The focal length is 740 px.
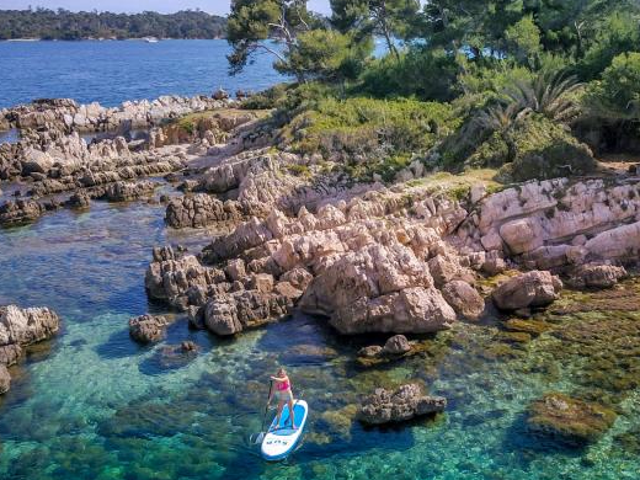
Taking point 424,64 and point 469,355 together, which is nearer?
point 469,355

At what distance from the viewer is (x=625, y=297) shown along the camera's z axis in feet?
100

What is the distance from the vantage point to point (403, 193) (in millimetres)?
38401

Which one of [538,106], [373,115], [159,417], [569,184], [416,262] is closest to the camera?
[159,417]

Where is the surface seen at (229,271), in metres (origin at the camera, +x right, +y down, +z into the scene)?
(-4.20, 1.46, 34.29)

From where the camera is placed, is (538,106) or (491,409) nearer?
(491,409)

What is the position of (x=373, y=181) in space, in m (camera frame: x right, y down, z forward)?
(3.30, -3.60, 45.56)

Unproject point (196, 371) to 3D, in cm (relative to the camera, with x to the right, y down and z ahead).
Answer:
(-452, 480, 2697)

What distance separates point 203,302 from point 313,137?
23356mm

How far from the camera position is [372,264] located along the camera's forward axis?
2975 cm

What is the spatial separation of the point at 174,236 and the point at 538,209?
2081 centimetres

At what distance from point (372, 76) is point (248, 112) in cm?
1838

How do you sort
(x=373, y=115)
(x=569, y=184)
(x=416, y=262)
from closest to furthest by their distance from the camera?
(x=416, y=262)
(x=569, y=184)
(x=373, y=115)

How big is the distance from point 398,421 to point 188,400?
7188mm

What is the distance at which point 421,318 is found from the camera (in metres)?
28.3

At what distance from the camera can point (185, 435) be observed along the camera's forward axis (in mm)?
23050

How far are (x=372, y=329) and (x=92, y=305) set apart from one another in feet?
43.3

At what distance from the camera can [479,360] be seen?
2666 centimetres

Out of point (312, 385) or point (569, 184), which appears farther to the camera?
point (569, 184)

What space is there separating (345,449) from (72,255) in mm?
24379

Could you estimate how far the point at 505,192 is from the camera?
36140 millimetres

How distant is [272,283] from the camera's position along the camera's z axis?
1297 inches

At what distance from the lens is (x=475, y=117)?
4535cm
